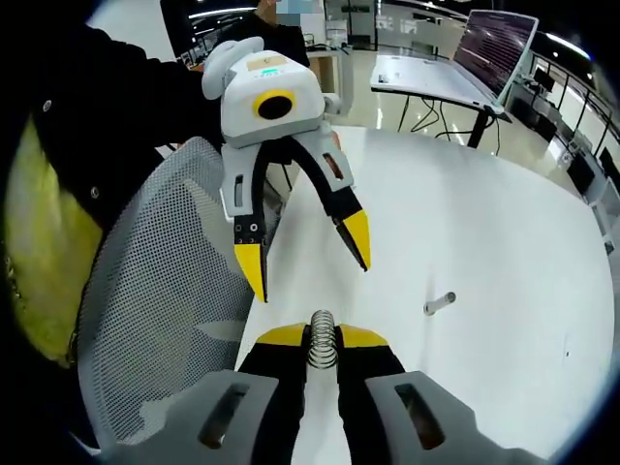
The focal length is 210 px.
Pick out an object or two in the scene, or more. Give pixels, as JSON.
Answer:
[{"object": "spring", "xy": [322, 350]}]

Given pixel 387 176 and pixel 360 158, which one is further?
pixel 360 158

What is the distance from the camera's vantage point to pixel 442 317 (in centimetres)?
20.4

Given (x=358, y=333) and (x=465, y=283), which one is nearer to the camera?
(x=358, y=333)

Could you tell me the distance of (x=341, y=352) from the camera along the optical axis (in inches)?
3.12

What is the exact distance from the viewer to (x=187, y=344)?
0.19 meters

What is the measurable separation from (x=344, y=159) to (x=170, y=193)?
0.599ft

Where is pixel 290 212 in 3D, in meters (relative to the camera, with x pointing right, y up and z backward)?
(-0.043, 0.036, -0.311)

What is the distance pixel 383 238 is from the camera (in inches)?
10.62

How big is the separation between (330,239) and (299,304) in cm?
9.6

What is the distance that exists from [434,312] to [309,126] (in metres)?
0.24

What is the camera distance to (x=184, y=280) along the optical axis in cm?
19.7

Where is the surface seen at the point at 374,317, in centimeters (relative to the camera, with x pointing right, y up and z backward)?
(6.5, -9.3, -21.8)

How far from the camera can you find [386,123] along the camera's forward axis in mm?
1650

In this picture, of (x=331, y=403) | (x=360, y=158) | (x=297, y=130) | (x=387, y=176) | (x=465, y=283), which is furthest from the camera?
(x=360, y=158)

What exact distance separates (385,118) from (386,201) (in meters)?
1.87

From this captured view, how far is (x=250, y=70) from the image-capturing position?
8.9cm

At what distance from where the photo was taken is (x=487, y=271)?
0.724ft
